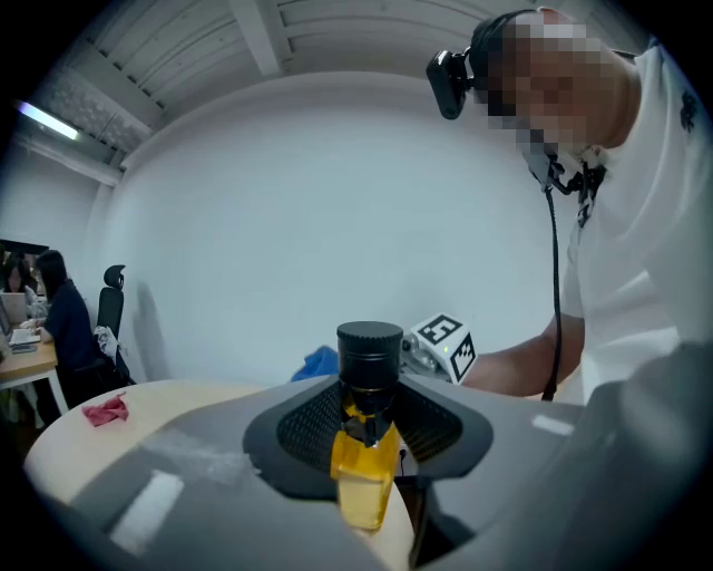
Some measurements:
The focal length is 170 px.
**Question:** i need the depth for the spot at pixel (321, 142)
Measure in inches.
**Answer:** 29.3

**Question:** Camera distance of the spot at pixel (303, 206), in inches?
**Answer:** 29.1

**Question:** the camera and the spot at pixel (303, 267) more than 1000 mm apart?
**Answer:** No

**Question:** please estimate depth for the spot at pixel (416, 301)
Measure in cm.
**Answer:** 74.7

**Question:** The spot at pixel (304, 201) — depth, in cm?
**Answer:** 74.0

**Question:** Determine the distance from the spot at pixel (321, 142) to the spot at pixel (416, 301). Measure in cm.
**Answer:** 98.5

